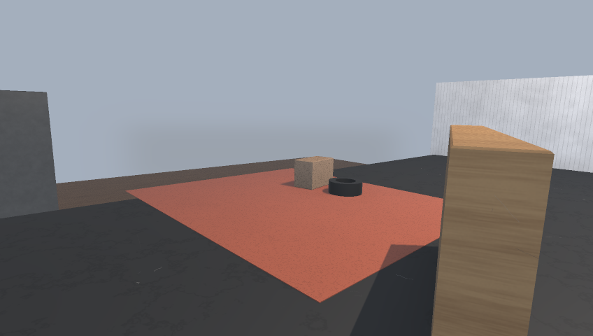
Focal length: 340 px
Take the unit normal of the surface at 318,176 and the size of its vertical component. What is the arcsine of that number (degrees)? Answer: 0 degrees
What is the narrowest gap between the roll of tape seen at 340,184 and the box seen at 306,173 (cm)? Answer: 2.2 cm
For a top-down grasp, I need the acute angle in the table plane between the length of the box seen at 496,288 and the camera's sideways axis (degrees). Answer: 66 degrees
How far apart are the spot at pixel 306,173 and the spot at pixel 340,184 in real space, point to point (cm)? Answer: 6.4 cm
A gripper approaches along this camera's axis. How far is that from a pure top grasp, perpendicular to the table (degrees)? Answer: 80 degrees
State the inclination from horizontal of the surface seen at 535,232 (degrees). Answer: 90 degrees
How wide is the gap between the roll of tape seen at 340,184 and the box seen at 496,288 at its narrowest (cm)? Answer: 19.0 cm
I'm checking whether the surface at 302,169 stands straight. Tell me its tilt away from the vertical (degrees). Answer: 0 degrees
